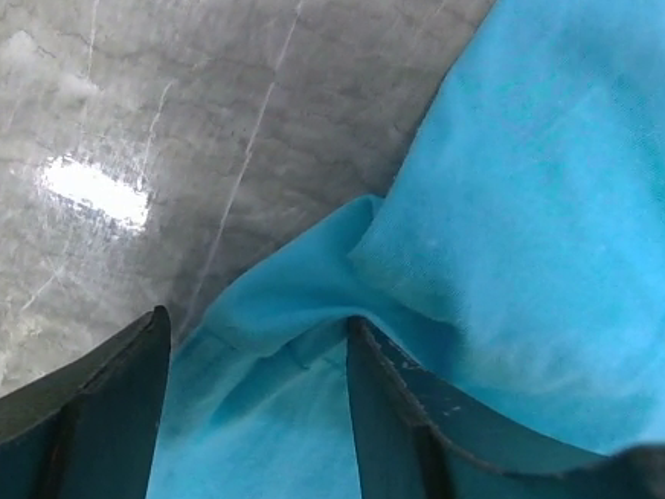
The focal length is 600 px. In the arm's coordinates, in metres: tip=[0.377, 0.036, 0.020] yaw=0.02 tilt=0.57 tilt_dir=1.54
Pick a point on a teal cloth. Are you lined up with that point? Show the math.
Teal cloth: at (565, 246)
Where the gripper would land: (256, 326)
Offset right in the picture ≈ 0.076 m
Offset up in the picture ≈ 0.020 m
Picture right, in the arm's axes = (cos(yaw), sin(yaw)) = (cos(0.02), sin(0.02)) = (1.000, 0.020)
Picture up, in the arm's axes = (-sin(yaw), cos(yaw)) = (-0.020, 1.000)
Move = offset right × picture right + offset up × picture up = 0.076 × (1.000, 0.020) + 0.020 × (-0.020, 1.000) = (0.076, 0.022) m
New position = tip + move = (0.377, 0.036) + (0.076, 0.022) = (0.453, 0.058) m
Length of the move = √(0.076² + 0.022²) = 0.079 m
Lined up (within 0.02 m)? 0.079 ≥ 0.02, so no
